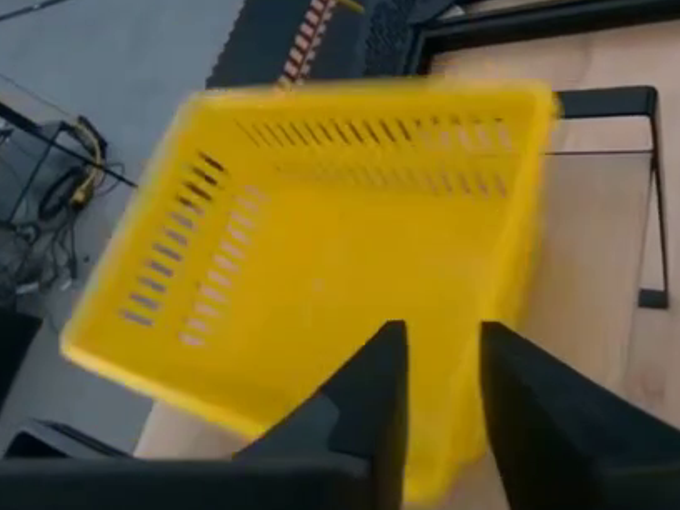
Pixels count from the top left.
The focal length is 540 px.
(1) Okay, the surface at (590, 294) versus the surface at (35, 319): which one's closer to the camera?
Solution: the surface at (590, 294)
(2) Say which is more distant from the camera: the surface at (250, 40) or the surface at (655, 385).
Solution: the surface at (250, 40)
(3) Depth to the surface at (74, 290), please.
Solution: 215.0 cm
(4) How far do you reckon the surface at (384, 375) is from the surface at (250, 40)?
Solution: 236.8 cm
